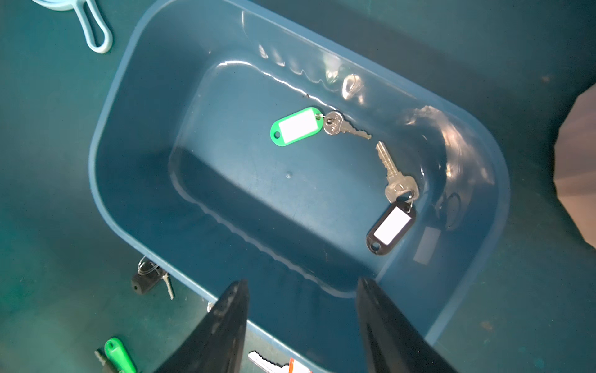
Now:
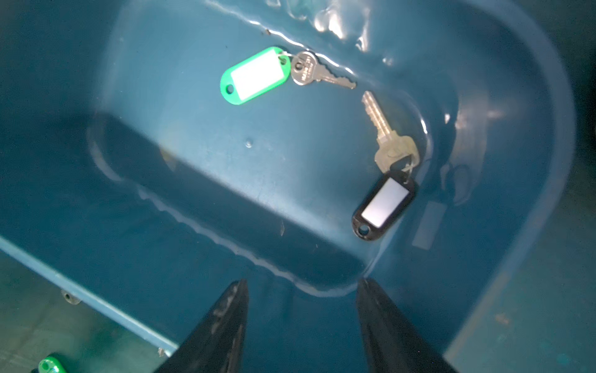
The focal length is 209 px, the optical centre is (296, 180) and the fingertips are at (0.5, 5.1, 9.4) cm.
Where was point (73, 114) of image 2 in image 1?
[161, 147]
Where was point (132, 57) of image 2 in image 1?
[205, 108]
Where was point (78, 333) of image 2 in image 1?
[138, 319]
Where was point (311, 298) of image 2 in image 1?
[333, 298]
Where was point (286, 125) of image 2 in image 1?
[318, 163]
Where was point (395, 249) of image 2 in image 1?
[399, 262]
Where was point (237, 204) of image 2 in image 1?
[277, 220]
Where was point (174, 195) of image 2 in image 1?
[229, 211]
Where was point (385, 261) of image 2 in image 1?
[391, 271]
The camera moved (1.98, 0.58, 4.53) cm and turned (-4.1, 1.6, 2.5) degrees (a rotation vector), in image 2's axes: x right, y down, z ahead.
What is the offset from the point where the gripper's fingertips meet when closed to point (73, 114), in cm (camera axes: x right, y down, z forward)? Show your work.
In image 1: (161, 147)
Lens distortion: small
Without the rotation = (161, 147) rotated by (4.1, -1.6, -2.5) degrees = (149, 137)
Disparity in x = 149 − 73 = 76 px
Pixels from centre = 149 − 296 = -147 px
Depth = (focal length × move right − pixels from centre × move ahead) ÷ disparity = (209 × 1.98 − (-147) × 4.53) ÷ 76 = (413.82 − (-665.91)) ÷ 76 = 1079.73 ÷ 76 = 14.2 cm
Right of the camera ≈ -15.2 cm
Down from the camera ≈ -4.2 cm
From the fingertips = (right, down, depth) − fingertips = (-15.2, -4.2, 14.2) − (0.5, 5.1, 9.4) = (-15.7, -9.3, 4.8) cm
If I closed now, would that point be between the fingertips? no
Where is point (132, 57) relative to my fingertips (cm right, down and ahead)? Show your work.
In image 1: (205, 108)
Lens distortion: small
Without the rotation = (205, 108) rotated by (4.1, -1.6, -2.5) degrees = (192, 94)
Disparity in x = 192 − 132 = 60 px
Pixels from centre = 192 − 296 = -104 px
Depth = (focal length × move right − pixels from centre × move ahead) ÷ disparity = (209 × 1.98 − (-104) × 4.53) ÷ 60 = (413.82 − (-471.12)) ÷ 60 = 884.94 ÷ 60 = 14.7 cm
Right of the camera ≈ -11.6 cm
Down from the camera ≈ -8.1 cm
From the fingertips = (right, down, depth) − fingertips = (-11.6, -8.1, 14.7) − (0.5, 5.1, 9.4) = (-12.1, -13.2, 5.3) cm
If I closed now, would that point be between the fingertips? no
